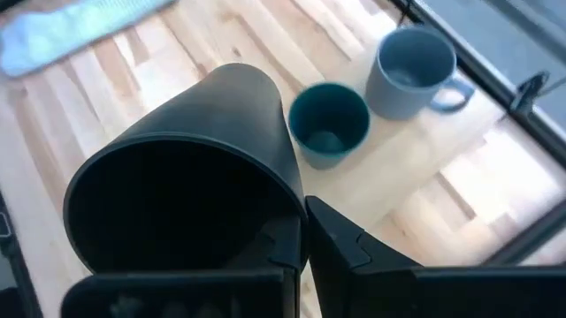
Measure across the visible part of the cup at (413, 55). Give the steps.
Physical size ≈ 9.7 cm
Edge pixels: (408, 27), (422, 108)
Apparent size = √((422 - 408)² + (108 - 27)²) = 82 px
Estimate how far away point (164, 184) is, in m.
0.145
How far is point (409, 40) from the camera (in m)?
0.349
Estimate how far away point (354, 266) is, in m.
0.061
